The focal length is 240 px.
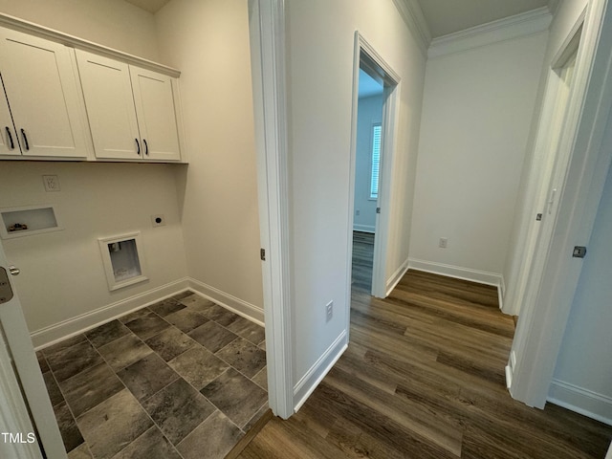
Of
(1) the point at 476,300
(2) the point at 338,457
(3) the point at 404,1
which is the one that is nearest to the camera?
(2) the point at 338,457

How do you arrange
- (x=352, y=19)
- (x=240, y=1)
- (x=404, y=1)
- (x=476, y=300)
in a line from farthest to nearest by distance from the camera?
(x=476, y=300)
(x=404, y=1)
(x=240, y=1)
(x=352, y=19)

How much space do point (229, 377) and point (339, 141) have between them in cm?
173

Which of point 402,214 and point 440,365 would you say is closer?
point 440,365

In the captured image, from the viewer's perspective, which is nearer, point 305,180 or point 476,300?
point 305,180

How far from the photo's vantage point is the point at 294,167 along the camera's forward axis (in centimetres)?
116

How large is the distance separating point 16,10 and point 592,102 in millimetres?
3435

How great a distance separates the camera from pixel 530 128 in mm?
2488

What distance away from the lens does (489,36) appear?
8.29 ft

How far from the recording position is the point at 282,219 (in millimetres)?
1113

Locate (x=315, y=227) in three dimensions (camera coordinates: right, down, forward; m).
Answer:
(0.05, -0.01, 1.38)

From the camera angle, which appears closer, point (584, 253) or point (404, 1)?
point (584, 253)

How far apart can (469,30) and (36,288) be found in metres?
4.63

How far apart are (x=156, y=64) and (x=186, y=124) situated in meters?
0.50

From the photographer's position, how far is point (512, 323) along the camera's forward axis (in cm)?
223

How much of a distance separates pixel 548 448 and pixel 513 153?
8.45 feet

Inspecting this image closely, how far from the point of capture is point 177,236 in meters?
2.71

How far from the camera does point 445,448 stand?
48.8 inches

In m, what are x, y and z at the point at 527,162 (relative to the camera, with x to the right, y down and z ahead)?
(2.15, -0.66, 2.38)

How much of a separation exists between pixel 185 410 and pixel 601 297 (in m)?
2.37

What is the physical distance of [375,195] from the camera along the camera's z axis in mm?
5289

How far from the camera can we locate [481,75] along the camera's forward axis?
2646 mm

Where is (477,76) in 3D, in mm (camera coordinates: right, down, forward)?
(1874, -1665, 2668)
